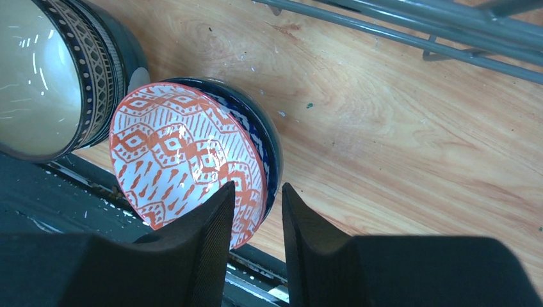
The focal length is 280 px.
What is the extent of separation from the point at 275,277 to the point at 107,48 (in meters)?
0.26

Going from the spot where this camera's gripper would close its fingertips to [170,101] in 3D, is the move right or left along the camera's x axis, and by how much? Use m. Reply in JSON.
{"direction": "left", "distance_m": 0.058}

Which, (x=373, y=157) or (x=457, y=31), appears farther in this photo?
(x=373, y=157)

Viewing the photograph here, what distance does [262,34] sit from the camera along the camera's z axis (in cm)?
23.3

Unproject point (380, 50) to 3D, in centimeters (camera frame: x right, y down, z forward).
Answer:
(9.2, -8.3, 22.5)

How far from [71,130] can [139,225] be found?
141 millimetres

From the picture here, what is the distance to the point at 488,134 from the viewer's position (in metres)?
0.23

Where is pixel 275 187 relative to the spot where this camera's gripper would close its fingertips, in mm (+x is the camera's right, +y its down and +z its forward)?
(10, 3, 22)

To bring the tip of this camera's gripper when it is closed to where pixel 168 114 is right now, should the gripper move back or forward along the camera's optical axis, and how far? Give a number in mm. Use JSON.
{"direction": "forward", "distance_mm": 46}

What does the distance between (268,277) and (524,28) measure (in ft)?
0.95

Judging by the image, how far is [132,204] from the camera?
20.0 cm

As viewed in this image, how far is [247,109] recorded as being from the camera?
163 mm

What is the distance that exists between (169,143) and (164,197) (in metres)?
0.04

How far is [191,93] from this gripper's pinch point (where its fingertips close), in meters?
0.07

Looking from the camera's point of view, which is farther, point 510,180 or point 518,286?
point 510,180

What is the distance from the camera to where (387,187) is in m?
0.25

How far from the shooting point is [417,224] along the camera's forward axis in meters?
0.26

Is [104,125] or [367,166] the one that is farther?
[367,166]

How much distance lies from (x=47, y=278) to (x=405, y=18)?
106mm

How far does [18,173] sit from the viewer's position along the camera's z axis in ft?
0.99

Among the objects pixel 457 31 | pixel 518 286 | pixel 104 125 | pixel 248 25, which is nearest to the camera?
pixel 518 286

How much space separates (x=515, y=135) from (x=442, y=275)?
27.2cm

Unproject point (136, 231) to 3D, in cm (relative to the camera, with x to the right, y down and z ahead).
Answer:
(-14.7, 8.8, 30.2)

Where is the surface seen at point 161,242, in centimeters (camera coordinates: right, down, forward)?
(-2.7, 2.3, 7.0)

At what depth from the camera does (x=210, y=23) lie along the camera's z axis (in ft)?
0.78

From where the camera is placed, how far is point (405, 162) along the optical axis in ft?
0.81

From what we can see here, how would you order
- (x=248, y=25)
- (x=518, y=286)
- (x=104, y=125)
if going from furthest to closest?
(x=248, y=25) > (x=104, y=125) > (x=518, y=286)
